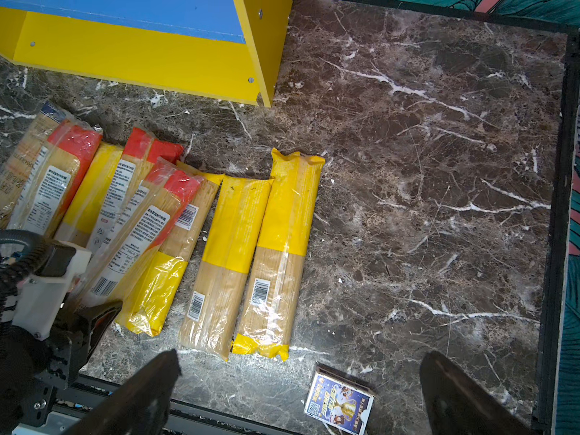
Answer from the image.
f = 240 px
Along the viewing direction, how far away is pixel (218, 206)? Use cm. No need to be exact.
About 41 cm

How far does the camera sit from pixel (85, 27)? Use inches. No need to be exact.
About 19 in

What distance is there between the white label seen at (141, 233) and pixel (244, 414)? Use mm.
About 308 mm

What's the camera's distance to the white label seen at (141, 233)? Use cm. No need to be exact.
About 37 cm

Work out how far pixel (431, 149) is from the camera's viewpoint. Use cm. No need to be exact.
About 42 cm

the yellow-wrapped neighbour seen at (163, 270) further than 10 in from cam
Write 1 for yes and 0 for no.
1

